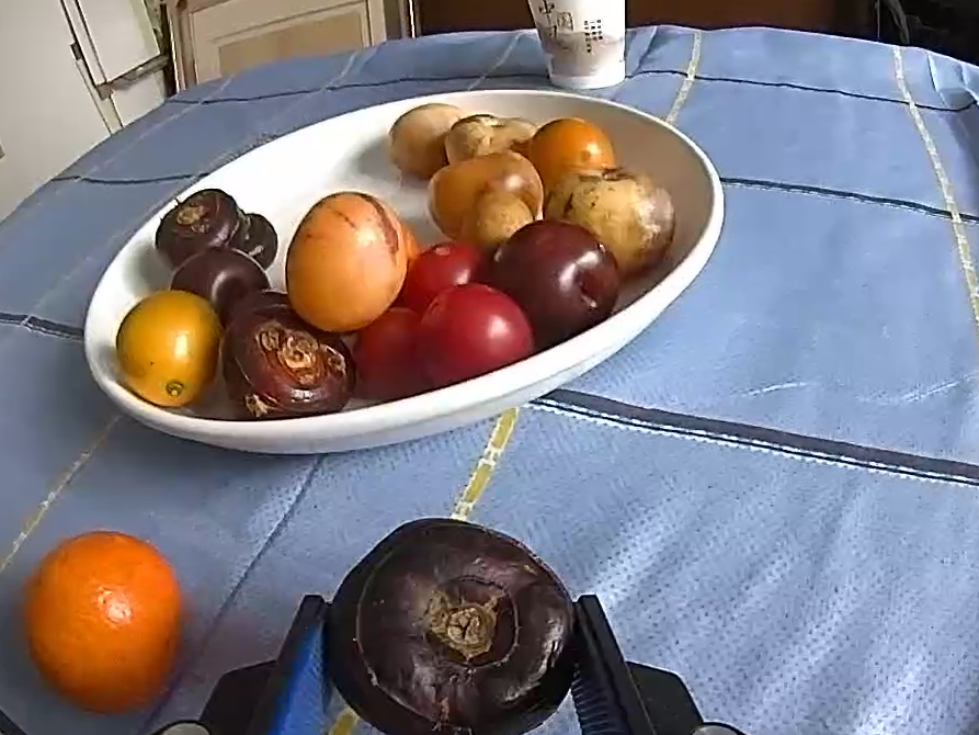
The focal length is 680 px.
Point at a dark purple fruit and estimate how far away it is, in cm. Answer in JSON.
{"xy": [452, 623], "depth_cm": 10.9}
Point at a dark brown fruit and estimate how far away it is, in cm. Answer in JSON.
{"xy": [208, 217], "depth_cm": 25.3}
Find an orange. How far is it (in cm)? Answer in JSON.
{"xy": [105, 598], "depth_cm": 14.3}
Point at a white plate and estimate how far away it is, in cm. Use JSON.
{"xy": [342, 153], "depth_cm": 34.2}
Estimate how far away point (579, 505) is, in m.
0.183
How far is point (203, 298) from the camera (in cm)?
20.9
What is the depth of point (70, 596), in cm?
14.1
